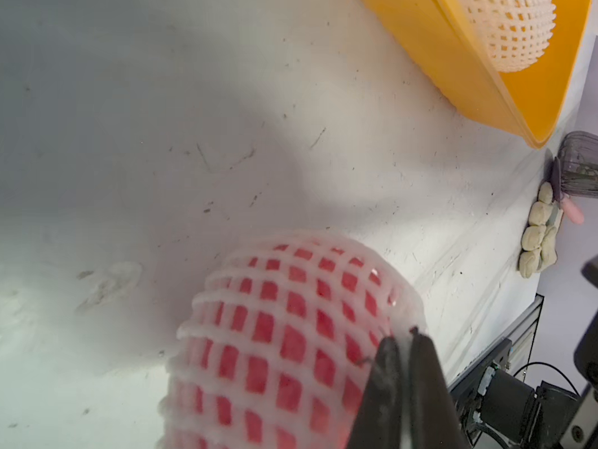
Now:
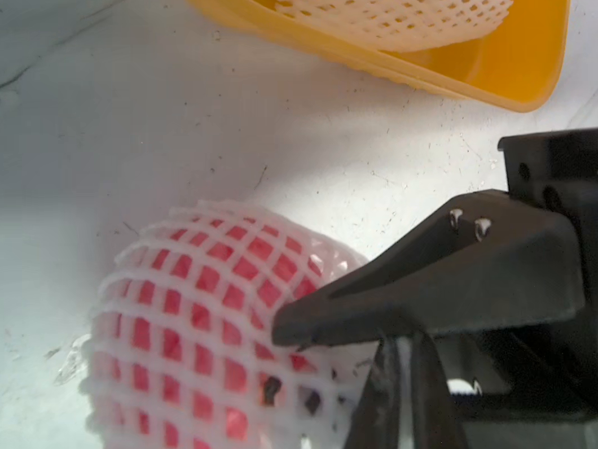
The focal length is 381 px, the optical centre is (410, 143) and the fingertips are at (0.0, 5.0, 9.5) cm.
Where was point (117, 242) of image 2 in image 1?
[186, 165]
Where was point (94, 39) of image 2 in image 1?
out of view
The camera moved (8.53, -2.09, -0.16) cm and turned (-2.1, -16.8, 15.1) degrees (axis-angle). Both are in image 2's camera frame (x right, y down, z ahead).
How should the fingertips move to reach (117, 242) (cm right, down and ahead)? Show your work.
In image 1: (186, 165)
Lens distortion: small
With the camera's turn undone = (186, 165) rotated by (2.1, 16.8, -15.1) degrees = (327, 187)
Disparity in x = 327 − 117 = 210 px
Pixels from centre = 327 − 410 = -83 px
Depth = (focal length × move right − pixels from centre × move ahead) ÷ disparity = (381 × 8.53 − (-83) × (-0.16)) ÷ 210 = (3249.93 − 13.28) ÷ 210 = 3236.65 ÷ 210 = 15.4 cm
Right of the camera ≈ -11.9 cm
Down from the camera ≈ 3.7 cm
From the fingertips = (right, down, depth) − fingertips = (-11.9, 3.7, 15.4) − (0.0, 5.0, 9.5) = (-11.9, -1.3, 5.9) cm
Between the fingers? no
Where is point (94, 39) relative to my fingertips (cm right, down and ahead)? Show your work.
In image 1: out of view, so can't triangulate
Estimated depth ≈ 14.8 cm
Right of the camera ≈ -12.3 cm
Down from the camera ≈ -3.8 cm
From the fingertips = (right, down, depth) − fingertips = (-12.3, -3.8, 14.8) − (0.0, 5.0, 9.5) = (-12.3, -8.8, 5.3) cm
Between the fingers? no
